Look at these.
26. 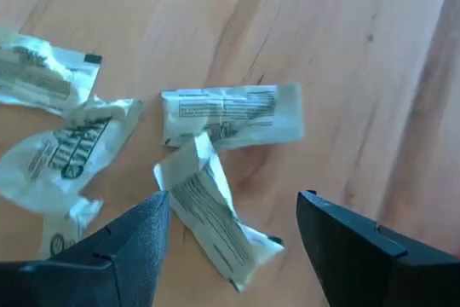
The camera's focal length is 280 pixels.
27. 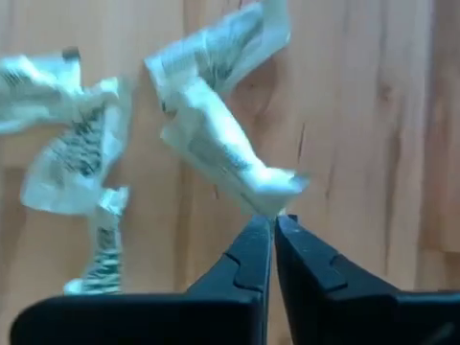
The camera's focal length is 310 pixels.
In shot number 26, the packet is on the left.
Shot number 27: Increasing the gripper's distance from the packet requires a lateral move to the right.
